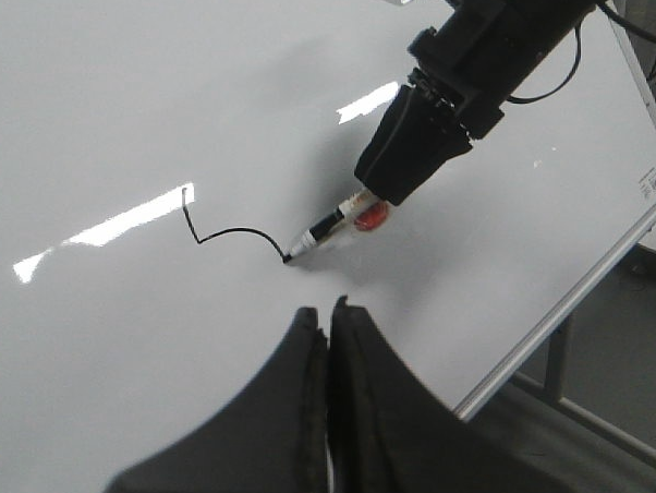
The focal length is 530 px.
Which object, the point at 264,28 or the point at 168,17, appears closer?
the point at 168,17

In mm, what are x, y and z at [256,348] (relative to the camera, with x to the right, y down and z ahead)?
(-51, 73, 387)

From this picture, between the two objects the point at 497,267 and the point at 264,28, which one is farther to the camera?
the point at 497,267

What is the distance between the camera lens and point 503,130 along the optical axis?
0.53 m

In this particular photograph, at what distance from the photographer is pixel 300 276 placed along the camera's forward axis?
0.41 meters

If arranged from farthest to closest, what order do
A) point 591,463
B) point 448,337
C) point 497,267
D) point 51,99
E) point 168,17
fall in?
point 591,463, point 497,267, point 448,337, point 168,17, point 51,99

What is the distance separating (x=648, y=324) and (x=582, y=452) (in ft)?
1.67

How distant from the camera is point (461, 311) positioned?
48.2 cm

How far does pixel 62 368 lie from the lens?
326 millimetres

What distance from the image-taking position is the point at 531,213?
539 millimetres

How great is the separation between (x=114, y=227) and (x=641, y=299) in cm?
169.5

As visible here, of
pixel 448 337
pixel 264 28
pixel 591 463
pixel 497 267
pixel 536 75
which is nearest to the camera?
pixel 264 28

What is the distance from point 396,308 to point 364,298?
3.2cm

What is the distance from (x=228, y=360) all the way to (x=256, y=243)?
0.09m

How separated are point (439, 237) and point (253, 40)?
0.23 metres

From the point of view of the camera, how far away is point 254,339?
38.7 centimetres

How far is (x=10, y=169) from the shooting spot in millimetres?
322

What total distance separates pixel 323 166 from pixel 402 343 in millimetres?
161

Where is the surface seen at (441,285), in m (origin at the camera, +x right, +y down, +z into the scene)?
(0.101, 0.034, 0.474)

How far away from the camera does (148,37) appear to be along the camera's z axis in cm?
37.0

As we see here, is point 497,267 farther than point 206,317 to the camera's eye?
Yes

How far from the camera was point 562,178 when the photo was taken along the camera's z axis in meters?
0.57

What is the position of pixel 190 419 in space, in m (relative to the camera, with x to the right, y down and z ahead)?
(-0.091, 0.113, 0.360)
